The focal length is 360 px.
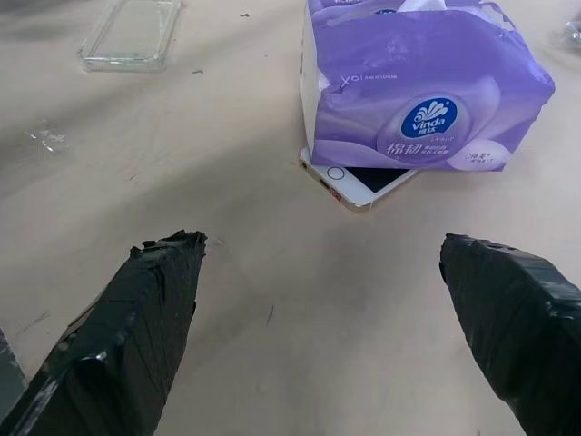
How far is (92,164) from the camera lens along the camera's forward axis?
21.0 centimetres

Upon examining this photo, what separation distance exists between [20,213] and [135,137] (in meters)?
0.077

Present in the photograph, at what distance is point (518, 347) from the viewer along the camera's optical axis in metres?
0.067

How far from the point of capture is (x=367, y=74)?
0.535ft

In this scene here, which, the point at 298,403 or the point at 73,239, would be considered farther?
the point at 73,239

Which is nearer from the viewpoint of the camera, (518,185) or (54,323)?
(54,323)

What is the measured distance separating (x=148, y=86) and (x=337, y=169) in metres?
0.155

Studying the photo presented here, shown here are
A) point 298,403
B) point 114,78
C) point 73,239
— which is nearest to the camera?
point 298,403

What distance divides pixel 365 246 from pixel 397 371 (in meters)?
0.061

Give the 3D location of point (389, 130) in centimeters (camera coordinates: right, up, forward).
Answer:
(5.2, 4.3, 17.8)

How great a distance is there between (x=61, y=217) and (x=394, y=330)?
6.88 inches

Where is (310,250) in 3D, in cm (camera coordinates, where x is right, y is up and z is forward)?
(1.2, -1.6, 17.8)

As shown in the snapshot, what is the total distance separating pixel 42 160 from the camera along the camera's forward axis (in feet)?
0.695

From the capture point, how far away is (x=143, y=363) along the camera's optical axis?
0.208 feet

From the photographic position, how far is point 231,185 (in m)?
0.203

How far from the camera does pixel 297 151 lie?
222 mm

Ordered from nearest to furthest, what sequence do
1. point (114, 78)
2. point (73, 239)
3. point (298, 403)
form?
1. point (298, 403)
2. point (73, 239)
3. point (114, 78)

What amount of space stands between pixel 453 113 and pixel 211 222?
0.131 metres

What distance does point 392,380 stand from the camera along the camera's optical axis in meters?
0.140

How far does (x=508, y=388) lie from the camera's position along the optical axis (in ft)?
0.230

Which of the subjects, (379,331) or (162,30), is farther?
(162,30)

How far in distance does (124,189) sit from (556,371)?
19.9 cm

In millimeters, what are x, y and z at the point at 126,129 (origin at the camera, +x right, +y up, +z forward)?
(-103, 57, 230)
